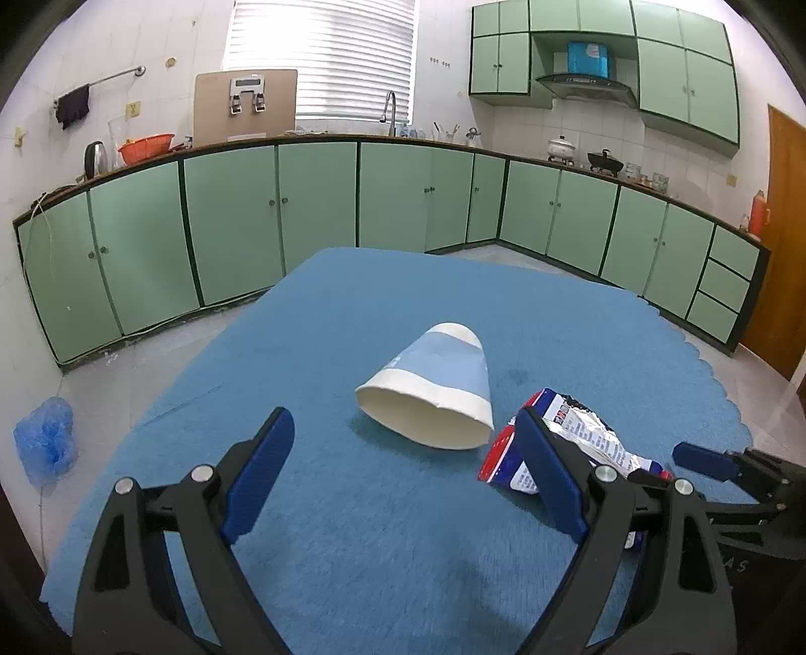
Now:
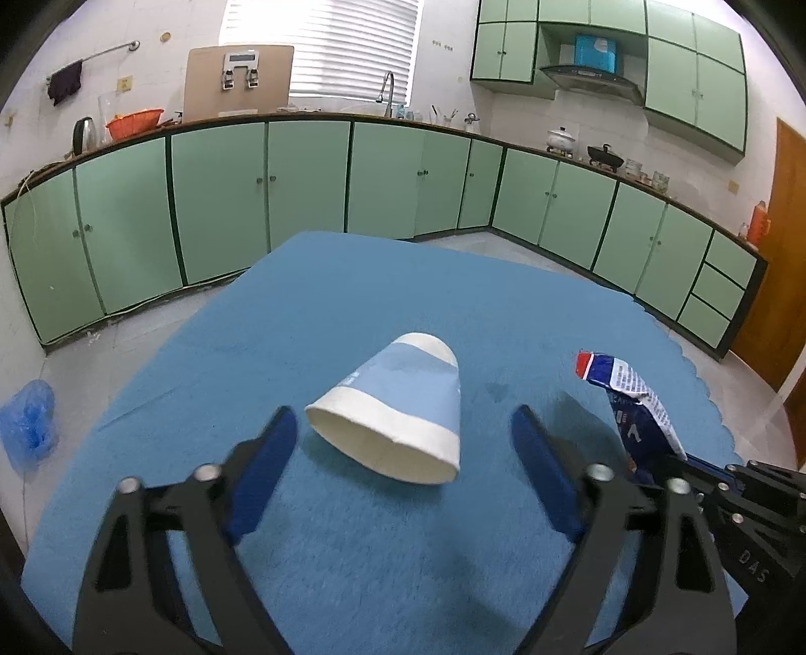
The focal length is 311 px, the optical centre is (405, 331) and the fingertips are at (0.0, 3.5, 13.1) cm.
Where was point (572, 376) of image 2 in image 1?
[584, 367]
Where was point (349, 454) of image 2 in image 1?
[395, 429]
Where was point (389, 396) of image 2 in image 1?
[429, 374]
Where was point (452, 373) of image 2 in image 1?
[479, 354]
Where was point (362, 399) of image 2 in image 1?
[408, 377]
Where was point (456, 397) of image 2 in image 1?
[484, 373]
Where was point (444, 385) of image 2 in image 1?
[474, 364]
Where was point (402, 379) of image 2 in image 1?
[438, 360]
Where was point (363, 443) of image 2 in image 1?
[410, 413]
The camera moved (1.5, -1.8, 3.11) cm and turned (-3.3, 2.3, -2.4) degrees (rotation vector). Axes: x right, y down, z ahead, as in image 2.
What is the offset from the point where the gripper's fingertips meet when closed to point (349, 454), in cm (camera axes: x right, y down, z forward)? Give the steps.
In image 1: (395, 429)
Lens distortion: too large to triangulate
Depth ≈ 15.9 cm
Right of the camera ≈ -3.1 cm
Down from the camera ≈ 6.7 cm
From the fingertips = (right, down, depth) - fingertips = (-3.1, 6.7, 15.9) - (0.0, 3.5, 13.1) = (-3.1, 3.2, 2.8) cm
Would closing now pinch that exact spot? no
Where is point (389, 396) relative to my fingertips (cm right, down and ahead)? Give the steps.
In image 1: (429, 374)
Lens distortion: small
Corrected for the turn = (429, 374) rotated by (3.3, -2.3, 2.4) degrees = (415, 356)
Parallax in y = 356 - 396 = -40 px
Pixels from centre = 356 - 331 = 25 px
Depth = (focal length × move down - pixels from centre × move ahead) / parallax = (311 × (-1.8) - 25 × 3.11) / (-40) = (-559.8 - 77.75) / (-40) = -637.55 / (-40) = 15.9 cm
Right of the camera = (x - centre x) × depth / focal length = (389 - 405) × 15.9 / 311 = -0.8 cm
Down from the camera = (y - centre y) × depth / focal length = (396 - 331) × 15.9 / 311 = 3.3 cm
From the fingertips = (right, down, depth) - fingertips = (-0.8, 3.3, 15.9) - (0.0, 3.5, 13.1) = (-0.8, -0.2, 2.8) cm
Would closing now pinch that exact spot? no
